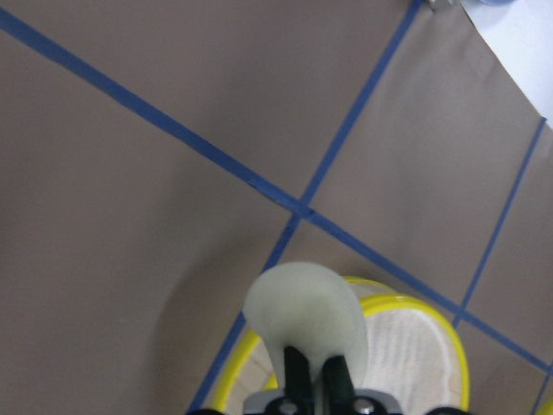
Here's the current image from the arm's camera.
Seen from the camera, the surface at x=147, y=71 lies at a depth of 0.276m.
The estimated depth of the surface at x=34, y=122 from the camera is 0.250m.
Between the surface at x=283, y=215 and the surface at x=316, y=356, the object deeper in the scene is the surface at x=283, y=215.
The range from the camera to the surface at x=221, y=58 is 0.298m.
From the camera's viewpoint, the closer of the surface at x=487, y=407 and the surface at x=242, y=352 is the surface at x=242, y=352.
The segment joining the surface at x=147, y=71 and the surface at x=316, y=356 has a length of 0.209m.
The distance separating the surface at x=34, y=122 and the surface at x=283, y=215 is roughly 0.176m.
